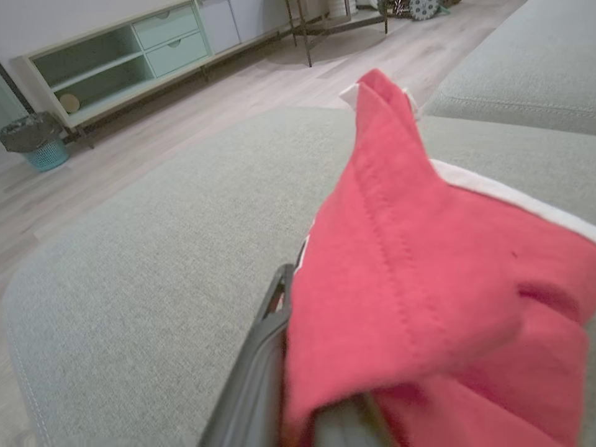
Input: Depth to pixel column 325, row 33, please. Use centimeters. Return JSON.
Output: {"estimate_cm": 216.5}
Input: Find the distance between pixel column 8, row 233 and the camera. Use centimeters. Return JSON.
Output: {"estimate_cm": 119.9}
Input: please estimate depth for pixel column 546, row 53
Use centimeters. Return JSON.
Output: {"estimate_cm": 47.8}
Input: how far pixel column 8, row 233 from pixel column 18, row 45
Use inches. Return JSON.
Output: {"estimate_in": 42.5}
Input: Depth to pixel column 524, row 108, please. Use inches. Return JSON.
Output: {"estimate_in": 17.0}
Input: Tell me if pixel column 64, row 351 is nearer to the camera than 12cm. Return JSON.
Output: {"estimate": false}
